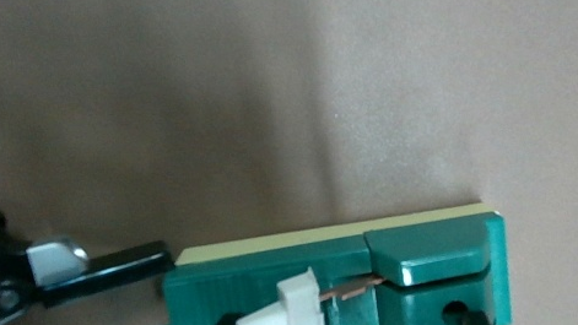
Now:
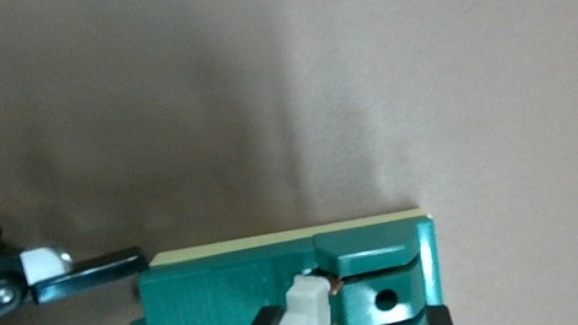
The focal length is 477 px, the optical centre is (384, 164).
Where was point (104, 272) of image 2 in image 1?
[124, 272]
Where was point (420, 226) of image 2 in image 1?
[489, 225]
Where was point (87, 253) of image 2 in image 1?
[105, 247]
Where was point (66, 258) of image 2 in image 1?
[81, 254]
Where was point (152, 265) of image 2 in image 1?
[179, 264]
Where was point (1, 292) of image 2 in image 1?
[5, 295]
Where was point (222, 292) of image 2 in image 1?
[260, 298]
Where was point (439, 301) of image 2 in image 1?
[509, 311]
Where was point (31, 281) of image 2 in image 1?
[39, 282]
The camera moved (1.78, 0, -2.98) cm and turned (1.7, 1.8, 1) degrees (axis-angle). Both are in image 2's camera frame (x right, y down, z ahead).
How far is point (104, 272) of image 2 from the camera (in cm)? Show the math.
Match in image 1: (124, 272)
Lens distortion: small
Corrected for the turn = (124, 272) rotated by (-1.7, -1.8, -1) degrees = (104, 294)
Disparity in y = 294 − 272 = 22 px
Pixels from centre = 294 − 164 = 130 px
Depth = (focal length × move down − pixels from centre × move ahead) ÷ disparity = (477 × 0 − 130 × (-2.98)) ÷ 22 = (0 − (-387.4)) ÷ 22 = 387.4 ÷ 22 = 17.6 cm
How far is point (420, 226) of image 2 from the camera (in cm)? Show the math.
Match in image 1: (489, 225)
Lens distortion: small
Corrected for the turn = (489, 225) rotated by (-1.7, -1.8, -1) degrees = (475, 237)
Disparity in x = 475 − 420 = 55 px
Pixels from centre = 475 − 384 = 91 px
Depth = (focal length × move right − pixels from centre × move ahead) ÷ disparity = (477 × 1.78 − 91 × (-2.98)) ÷ 55 = (849.06 − (-271.18)) ÷ 55 = 1120.24 ÷ 55 = 20.4 cm
